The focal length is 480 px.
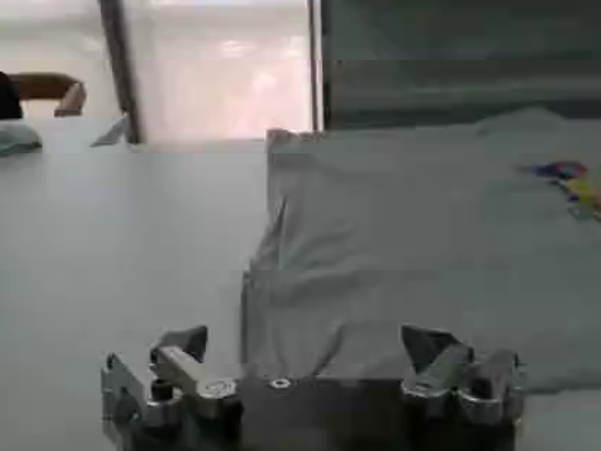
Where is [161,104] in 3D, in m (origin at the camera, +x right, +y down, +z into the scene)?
(-0.523, -0.454, 1.773)

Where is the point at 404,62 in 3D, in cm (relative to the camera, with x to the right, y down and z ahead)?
(31.0, -48.8, 144.4)

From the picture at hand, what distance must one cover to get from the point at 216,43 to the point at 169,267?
4.867ft

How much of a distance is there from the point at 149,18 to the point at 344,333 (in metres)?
1.669

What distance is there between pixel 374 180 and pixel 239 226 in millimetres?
160

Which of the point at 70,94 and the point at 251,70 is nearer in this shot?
the point at 70,94

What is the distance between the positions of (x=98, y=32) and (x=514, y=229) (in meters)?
1.715

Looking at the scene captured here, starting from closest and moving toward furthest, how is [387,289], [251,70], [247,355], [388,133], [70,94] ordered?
[247,355] → [387,289] → [388,133] → [70,94] → [251,70]

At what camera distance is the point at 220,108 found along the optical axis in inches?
69.78

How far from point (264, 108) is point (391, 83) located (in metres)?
0.654

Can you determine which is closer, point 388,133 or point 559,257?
point 559,257

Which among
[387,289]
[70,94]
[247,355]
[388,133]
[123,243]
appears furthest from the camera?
[70,94]

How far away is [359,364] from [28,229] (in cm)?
34.1

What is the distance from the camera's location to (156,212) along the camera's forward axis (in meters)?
0.456

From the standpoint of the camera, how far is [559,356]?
0.258 metres

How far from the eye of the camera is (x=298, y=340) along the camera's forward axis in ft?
0.903

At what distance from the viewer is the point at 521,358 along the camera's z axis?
256mm

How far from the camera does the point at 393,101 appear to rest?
114.9 cm

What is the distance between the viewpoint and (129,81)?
68.07 inches

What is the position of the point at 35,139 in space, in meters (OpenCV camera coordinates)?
(-0.384, -0.125, 0.674)

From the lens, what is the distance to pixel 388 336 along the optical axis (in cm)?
27.6

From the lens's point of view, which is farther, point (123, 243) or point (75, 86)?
point (75, 86)

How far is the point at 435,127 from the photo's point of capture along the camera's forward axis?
2.146 feet
